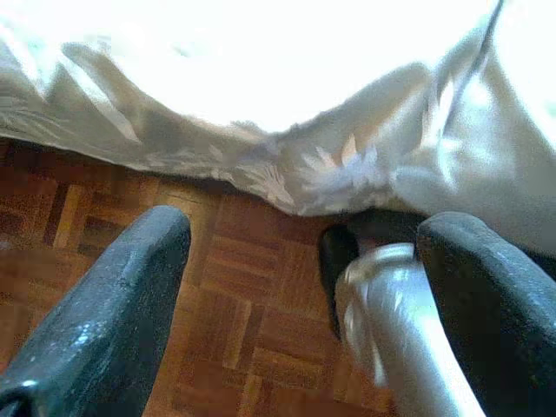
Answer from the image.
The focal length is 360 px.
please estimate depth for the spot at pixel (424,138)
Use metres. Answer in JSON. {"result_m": 0.231}
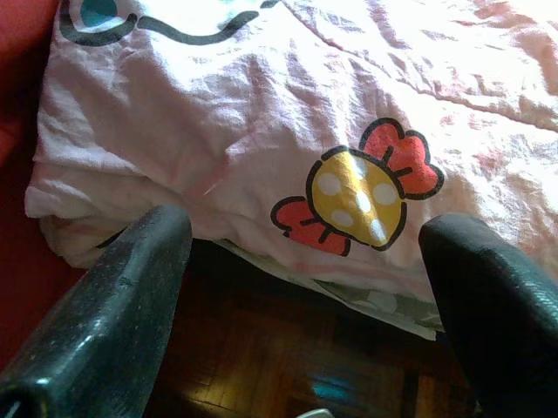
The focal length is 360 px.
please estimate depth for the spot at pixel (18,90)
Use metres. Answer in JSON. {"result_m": 0.250}
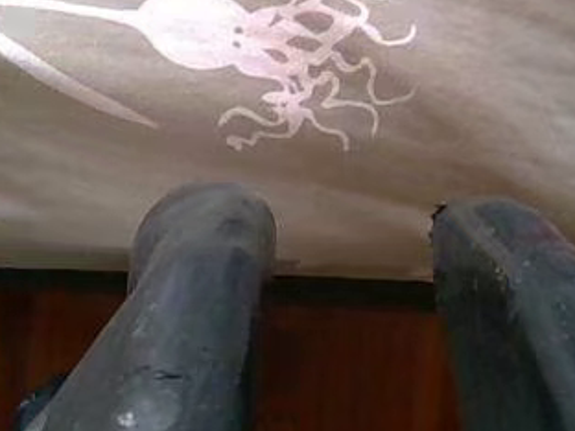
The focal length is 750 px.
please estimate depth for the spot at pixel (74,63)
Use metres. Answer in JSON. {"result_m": 0.208}
